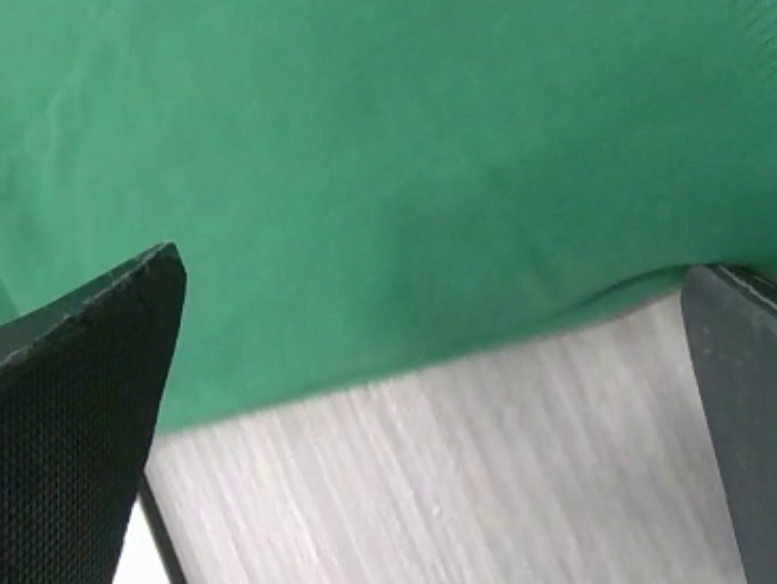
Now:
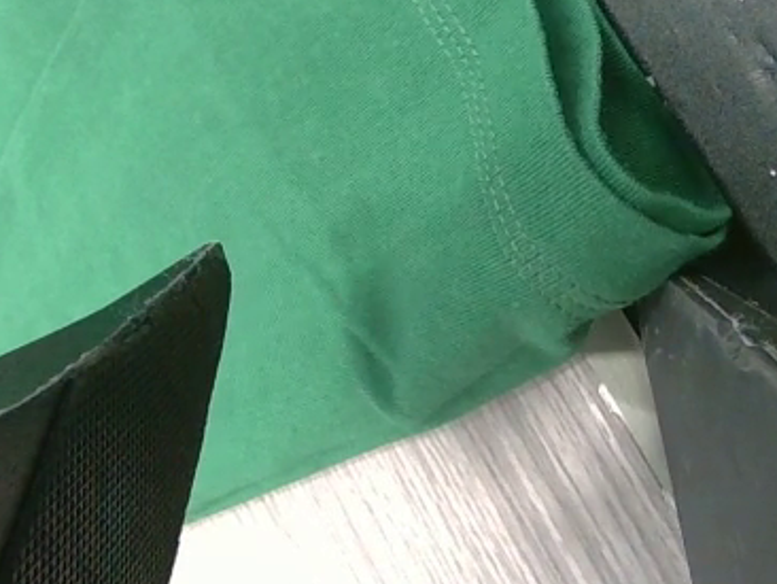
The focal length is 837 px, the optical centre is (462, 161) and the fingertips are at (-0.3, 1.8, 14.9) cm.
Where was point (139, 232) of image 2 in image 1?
[262, 103]
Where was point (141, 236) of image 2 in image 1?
[264, 108]
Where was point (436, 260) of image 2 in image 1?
[638, 147]
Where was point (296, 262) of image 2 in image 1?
[452, 143]
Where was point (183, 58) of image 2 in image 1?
out of view
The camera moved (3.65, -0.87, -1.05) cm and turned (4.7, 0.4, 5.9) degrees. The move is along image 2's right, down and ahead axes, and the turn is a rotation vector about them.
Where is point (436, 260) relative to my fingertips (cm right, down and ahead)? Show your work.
Match in image 1: (638, 147)
Lens distortion: small
Without the rotation = (638, 147) rotated by (-4.7, -0.4, -5.9) degrees = (633, 198)
Parallax in x = 633 - 436 = 197 px
Pixels from centre = 633 - 462 = 171 px
Depth = (focal length × move right - pixels from centre × move ahead) / parallax = (837 × 3.65 - 171 × (-1.05)) / 197 = (3055.05 - (-179.55)) / 197 = 3234.6 / 197 = 16.4 cm
Right of the camera = (x - centre x) × depth / focal length = (436 - 462) × 16.4 / 837 = -0.5 cm
Down from the camera = (y - centre y) × depth / focal length = (260 - 161) × 16.4 / 837 = 1.9 cm
From the fingertips = (right, down, depth) - fingertips = (-0.5, 1.9, 16.4) - (-0.3, 1.8, 14.9) = (-0.2, 0.1, 1.5) cm
Would closing now pinch that exact spot? maybe
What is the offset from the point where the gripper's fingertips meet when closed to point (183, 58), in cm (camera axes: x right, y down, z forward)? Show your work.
Match in image 1: out of view, so can't triangulate
Estimated depth ≈ 19.9 cm
Right of the camera = (x - centre x) × depth / focal length = (183 - 462) × 19.9 / 837 = -6.6 cm
Down from the camera = (y - centre y) × depth / focal length = (58 - 161) × 19.9 / 837 = -2.4 cm
From the fingertips = (right, down, depth) - fingertips = (-6.6, -2.4, 19.9) - (-0.3, 1.8, 14.9) = (-6.3, -4.2, 5.0) cm
Would closing now pinch that exact spot? no
